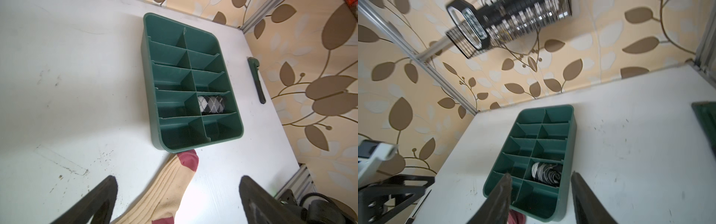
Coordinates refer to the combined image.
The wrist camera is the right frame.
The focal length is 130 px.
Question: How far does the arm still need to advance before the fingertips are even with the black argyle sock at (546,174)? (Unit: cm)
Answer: ~16.3 centimetres.

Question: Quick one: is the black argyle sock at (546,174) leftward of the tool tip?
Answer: No.

